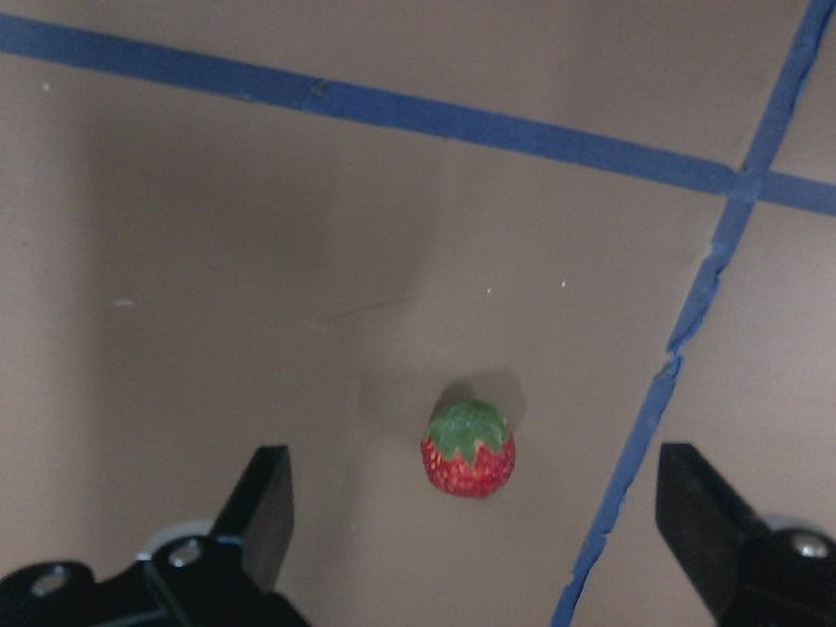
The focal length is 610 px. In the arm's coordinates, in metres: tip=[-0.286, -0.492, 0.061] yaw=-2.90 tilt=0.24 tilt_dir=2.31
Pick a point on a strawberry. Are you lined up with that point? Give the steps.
Strawberry: at (468, 450)
Going straight down, the gripper lands at: (445, 357)
Offset right in the picture ≈ 0.003 m
Offset up in the picture ≈ -0.020 m
Picture right, in the arm's axes = (cos(yaw), sin(yaw)) = (cos(-2.90), sin(-2.90)) = (-0.971, -0.239)
Picture up, in the arm's axes = (-sin(yaw), cos(yaw)) = (0.239, -0.971)
Move = offset right * picture right + offset up * picture up = 0.003 * (-0.971, -0.239) + (-0.020) * (0.239, -0.971) = (-0.008, 0.019) m
Target = tip + move = (-0.286, -0.492) + (-0.008, 0.019) = (-0.294, -0.473) m
Distance to move = sqrt((-0.008)^2 + 0.019^2) = 0.021 m
Lined up (within 0.02 m)? 0.021 >= 0.02, so no
